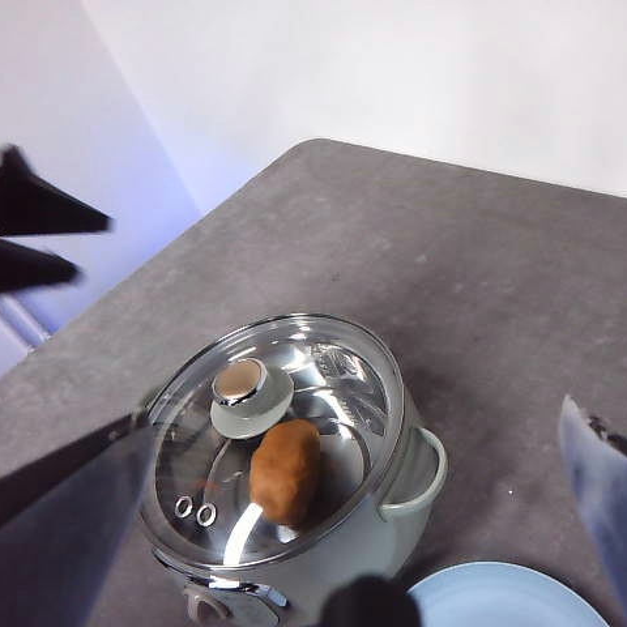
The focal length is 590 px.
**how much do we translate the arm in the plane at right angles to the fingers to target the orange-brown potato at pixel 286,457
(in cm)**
left: 6.2 and down: 22.1

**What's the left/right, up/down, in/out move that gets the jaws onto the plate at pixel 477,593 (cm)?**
right: 9.2, down: 30.7 and forward: 24.1

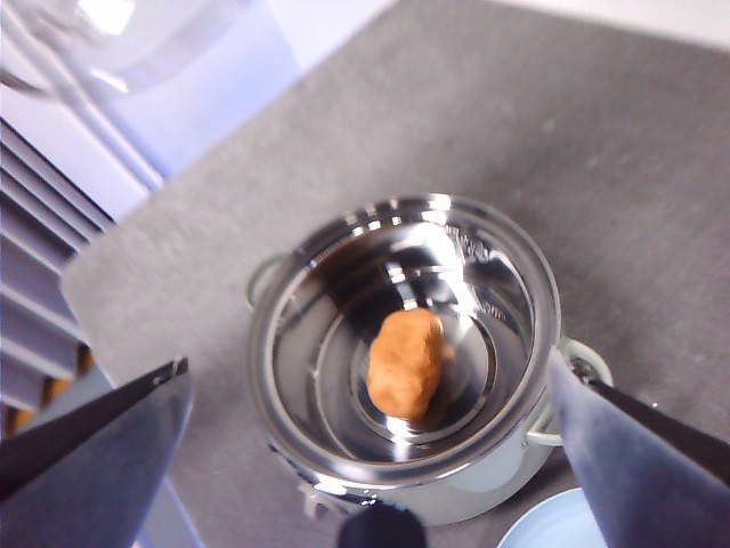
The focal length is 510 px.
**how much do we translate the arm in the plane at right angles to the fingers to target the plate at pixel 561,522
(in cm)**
right: 13.9 and down: 23.8

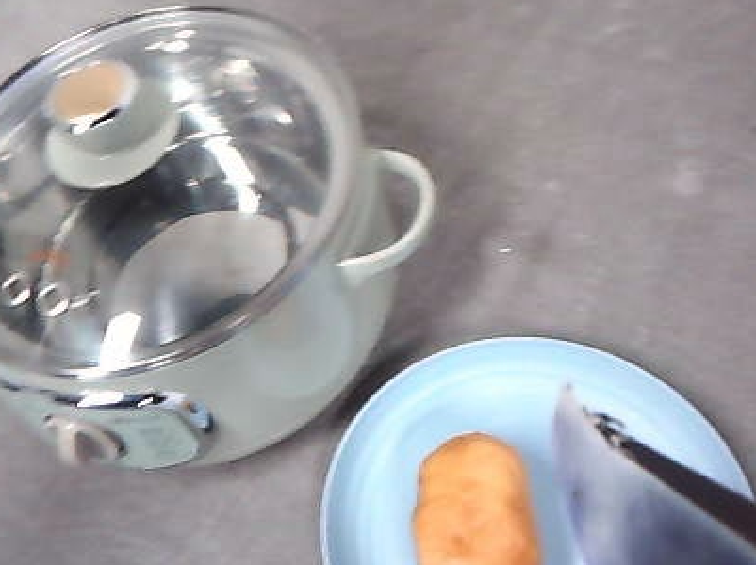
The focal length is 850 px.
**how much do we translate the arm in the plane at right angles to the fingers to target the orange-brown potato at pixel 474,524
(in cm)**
right: 9.4 and down: 17.7

